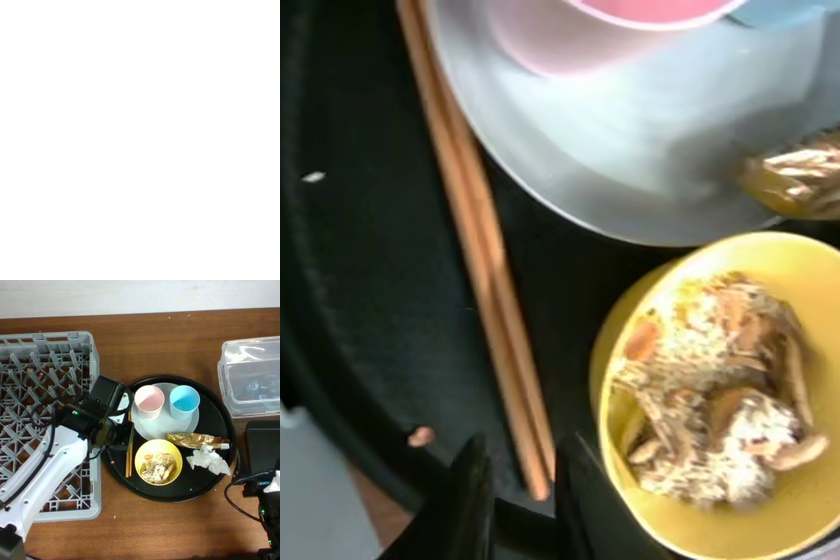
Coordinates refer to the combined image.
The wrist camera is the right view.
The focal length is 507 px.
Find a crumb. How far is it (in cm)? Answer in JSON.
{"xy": [421, 436], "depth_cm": 20.4}
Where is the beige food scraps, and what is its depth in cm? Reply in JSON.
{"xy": [715, 406], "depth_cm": 20.8}
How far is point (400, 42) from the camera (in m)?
0.188
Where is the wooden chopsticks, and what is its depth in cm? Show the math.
Position in the image: (473, 234)
Endpoints: (462, 252), (503, 242)
Span in pixels = √((503 − 462)² + (252 − 242)²) = 42 px
Actual span ≈ 1.7 cm
Distance from the camera = focal length × actual span ÷ span in pixels = 507 × 1.7 ÷ 42 = 20.5 cm
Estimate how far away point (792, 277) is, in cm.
20.0
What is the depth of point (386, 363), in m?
0.199
